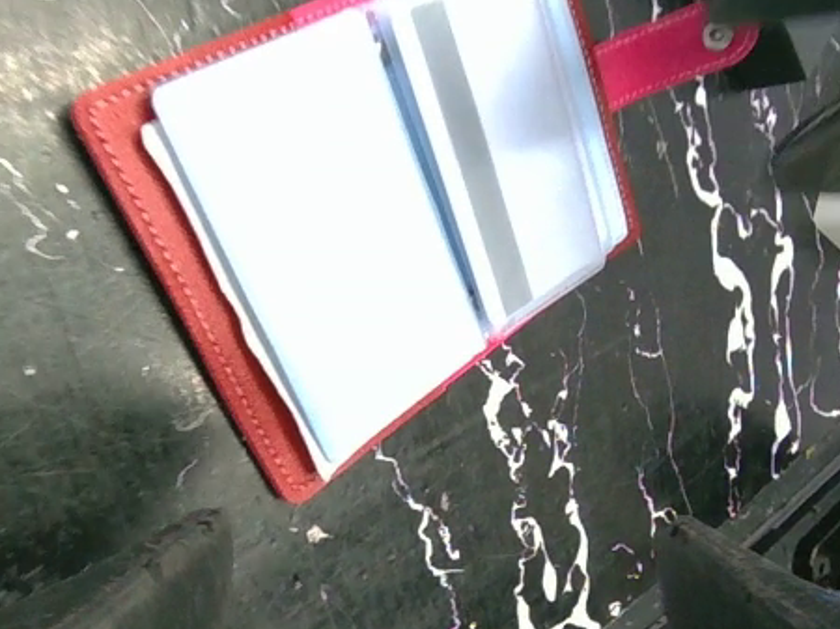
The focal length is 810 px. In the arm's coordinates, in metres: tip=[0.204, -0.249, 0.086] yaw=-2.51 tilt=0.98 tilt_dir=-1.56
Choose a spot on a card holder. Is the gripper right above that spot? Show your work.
Card holder: pixel (357, 163)
Going straight down, the gripper lands at: (265, 480)
Error right in the image: about 0.024 m
Error up in the image: about 0.078 m
Image right, in the arm's axes = (cos(yaw), sin(yaw)) = (cos(-2.51), sin(-2.51)) = (-0.807, -0.590)
Image up, in the arm's axes = (-sin(yaw), cos(yaw)) = (0.590, -0.807)
Move = error right * image right + error up * image up = 0.024 * (-0.807, -0.590) + 0.078 * (0.590, -0.807) = (0.027, -0.077) m
New position = tip + move = (0.204, -0.249) + (0.027, -0.077) = (0.231, -0.326) m
Distance to move = sqrt(0.027^2 + (-0.077)^2) = 0.082 m
Lined up (within 0.02 m)? 0.082 >= 0.02, so no
